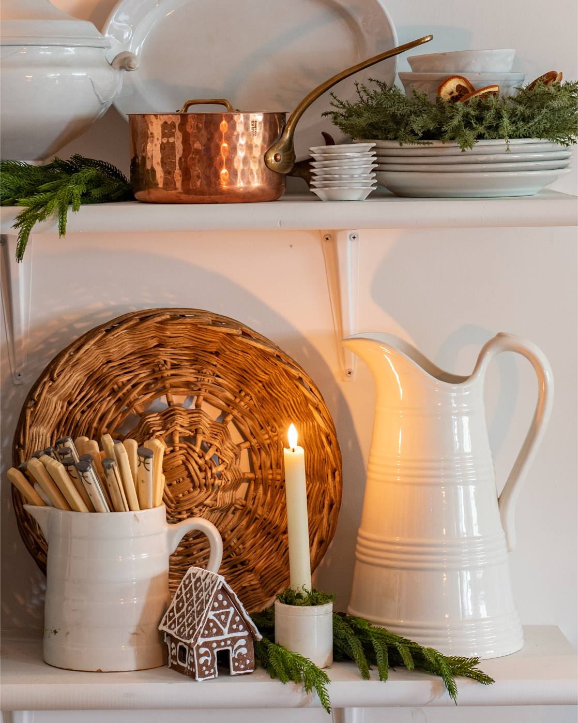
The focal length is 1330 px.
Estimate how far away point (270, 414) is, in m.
1.640
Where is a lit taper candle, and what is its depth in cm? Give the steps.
Location: (296, 514)
Edges: (292, 424), (301, 589)
Apparent size = sqrt((301 - 292)**2 + (589 - 424)**2) = 165 px
True size ~ 18.2 cm
Depth = focal length * true size / apparent size = 1330 * 18.2 / 165 = 146.7 cm
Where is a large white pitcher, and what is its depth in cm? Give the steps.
Location: (439, 502)
Edges: (435, 366), (445, 652)
Apparent size = sqrt((445 - 435)**2 + (652 - 366)**2) = 286 px
True size ~ 32.3 cm
Depth = focal length * true size / apparent size = 1330 * 32.3 / 286 = 150.2 cm
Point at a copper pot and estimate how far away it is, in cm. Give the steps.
Location: (222, 150)
Edges: (131, 180), (430, 40)
Apparent size = sqrt((430 - 131)**2 + (180 - 40)**2) = 330 px
True size ~ 35.5 cm
Depth = focal length * true size / apparent size = 1330 * 35.5 / 330 = 143.1 cm
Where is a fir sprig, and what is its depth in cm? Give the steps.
Location: (363, 655)
Edges: (256, 646), (492, 681)
Apparent size = sqrt((492 - 256)**2 + (681 - 646)**2) = 239 px
True size ~ 26.2 cm
Depth = focal length * true size / apparent size = 1330 * 26.2 / 239 = 145.8 cm
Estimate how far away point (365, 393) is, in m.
1.656
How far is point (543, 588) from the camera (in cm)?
166.9
